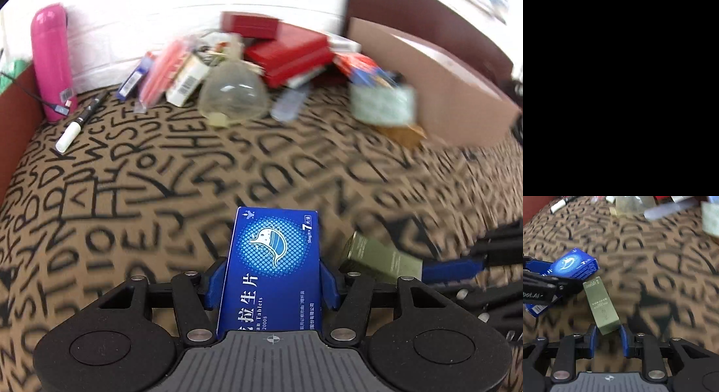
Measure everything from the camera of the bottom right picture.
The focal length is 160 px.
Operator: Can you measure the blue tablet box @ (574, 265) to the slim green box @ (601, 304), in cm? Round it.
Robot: 8 cm.
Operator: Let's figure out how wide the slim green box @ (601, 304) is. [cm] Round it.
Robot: 2 cm.
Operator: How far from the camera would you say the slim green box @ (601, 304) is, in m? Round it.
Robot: 0.15 m.
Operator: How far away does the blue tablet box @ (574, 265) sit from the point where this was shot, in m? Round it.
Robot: 0.21 m.
